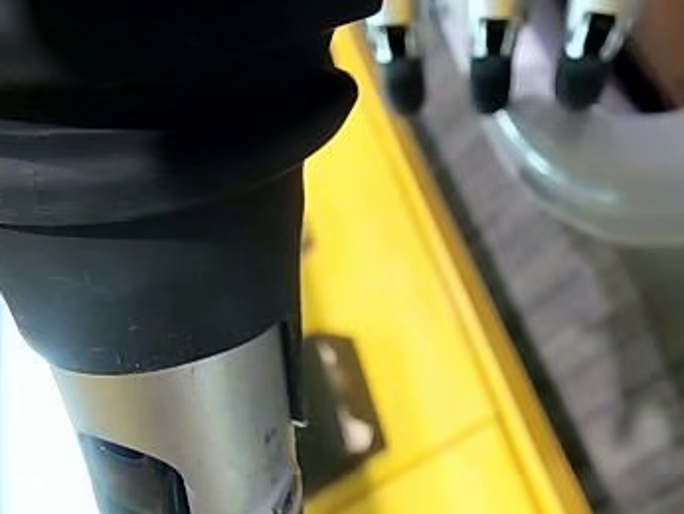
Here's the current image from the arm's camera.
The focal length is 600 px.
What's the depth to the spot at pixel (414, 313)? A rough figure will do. 50 cm
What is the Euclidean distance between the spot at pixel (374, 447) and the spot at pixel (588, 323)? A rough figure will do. 25 cm
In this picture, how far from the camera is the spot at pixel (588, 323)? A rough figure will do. 58 cm
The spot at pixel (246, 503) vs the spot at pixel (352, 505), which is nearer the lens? the spot at pixel (246, 503)
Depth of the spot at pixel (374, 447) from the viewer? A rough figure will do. 49 cm
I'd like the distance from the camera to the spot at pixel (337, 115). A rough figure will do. 7 cm
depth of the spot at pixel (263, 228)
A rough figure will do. 7 cm
